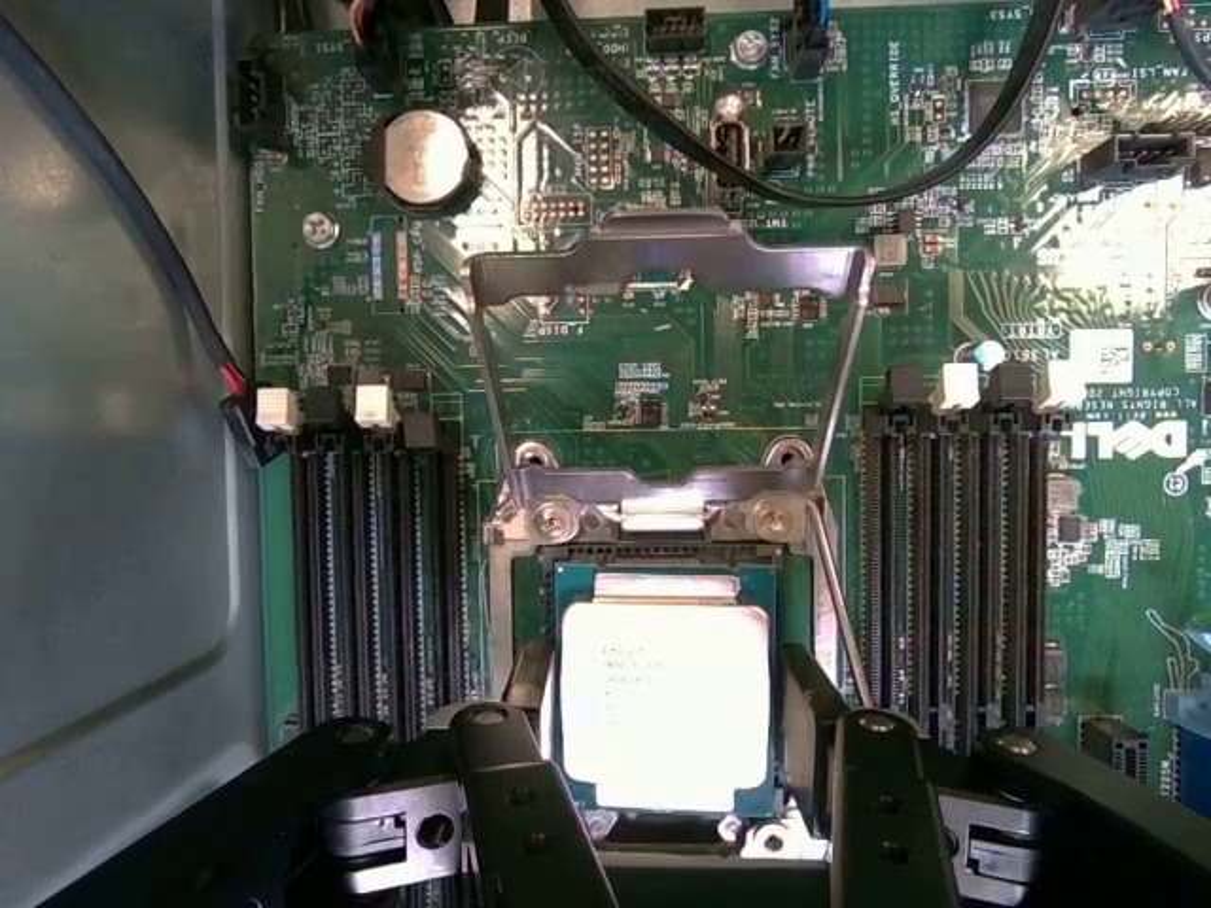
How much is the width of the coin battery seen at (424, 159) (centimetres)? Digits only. 2.5
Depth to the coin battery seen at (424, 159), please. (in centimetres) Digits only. 15.9
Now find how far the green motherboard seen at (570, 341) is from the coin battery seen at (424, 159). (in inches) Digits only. 2.0
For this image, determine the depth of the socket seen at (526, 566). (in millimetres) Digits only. 164
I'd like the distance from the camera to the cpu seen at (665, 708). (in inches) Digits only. 6.0
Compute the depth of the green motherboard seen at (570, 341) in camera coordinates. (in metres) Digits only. 0.164
